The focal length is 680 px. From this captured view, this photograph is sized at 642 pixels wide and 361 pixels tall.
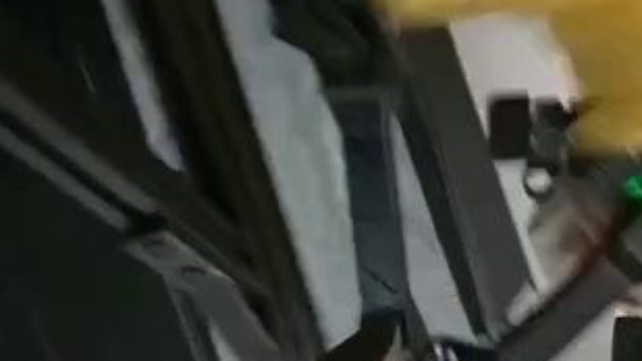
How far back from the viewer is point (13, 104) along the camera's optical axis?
19.9cm

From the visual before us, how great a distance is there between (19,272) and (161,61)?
2679 mm

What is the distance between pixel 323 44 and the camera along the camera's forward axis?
501mm

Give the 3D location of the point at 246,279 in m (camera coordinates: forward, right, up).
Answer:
(0.272, -0.028, -0.039)

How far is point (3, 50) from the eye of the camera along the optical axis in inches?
7.55

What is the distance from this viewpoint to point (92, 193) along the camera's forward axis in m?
0.231

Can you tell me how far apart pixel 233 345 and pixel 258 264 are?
0.033 m

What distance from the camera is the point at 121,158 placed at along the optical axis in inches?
8.85

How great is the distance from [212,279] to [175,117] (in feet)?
0.220

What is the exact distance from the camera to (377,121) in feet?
1.643

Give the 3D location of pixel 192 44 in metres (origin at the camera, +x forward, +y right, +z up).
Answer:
(0.286, -0.049, 0.054)

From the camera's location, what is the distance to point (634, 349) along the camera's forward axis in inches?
3.47

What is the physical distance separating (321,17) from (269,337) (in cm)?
28.9

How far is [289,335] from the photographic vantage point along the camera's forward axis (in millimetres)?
287

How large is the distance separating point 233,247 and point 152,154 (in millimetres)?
53

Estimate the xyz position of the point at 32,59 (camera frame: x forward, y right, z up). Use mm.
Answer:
(198, -75, 32)

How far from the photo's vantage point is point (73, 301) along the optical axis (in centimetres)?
268.3
